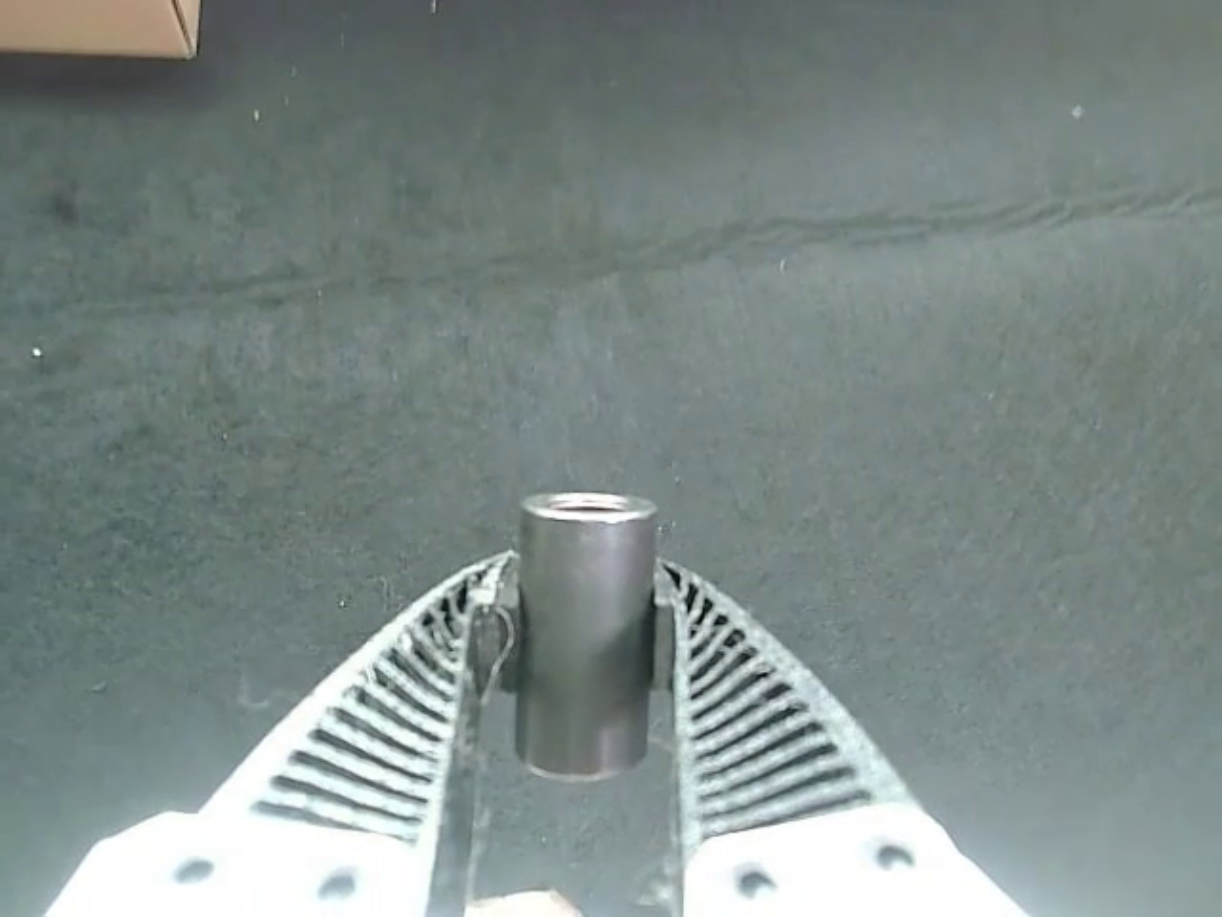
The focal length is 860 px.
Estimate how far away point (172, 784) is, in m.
0.25
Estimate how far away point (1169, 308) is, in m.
0.37
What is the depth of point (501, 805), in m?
0.27
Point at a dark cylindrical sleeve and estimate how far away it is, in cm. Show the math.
Pixel: (587, 652)
Edges: (520, 633), (655, 640)
Size in pixels = √((655 - 520)² + (640 - 633)²) = 135 px
Actual size ≈ 1.9 cm
Depth = focal length · actual size / size in pixels = 860 · 1.9 / 135 = 12.1 cm
